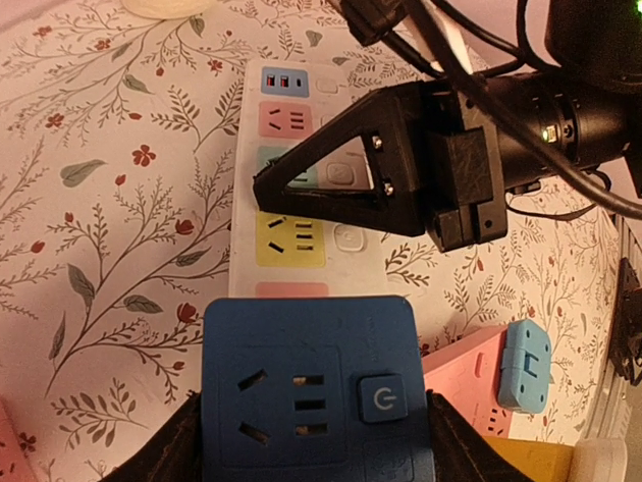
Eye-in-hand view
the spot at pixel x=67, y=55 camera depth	21.0 cm
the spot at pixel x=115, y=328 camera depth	16.7 cm
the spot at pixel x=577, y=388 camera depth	28.1 cm
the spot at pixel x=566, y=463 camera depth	12.9 cm
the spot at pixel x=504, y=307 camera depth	27.6 cm
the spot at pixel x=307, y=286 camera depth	16.2 cm
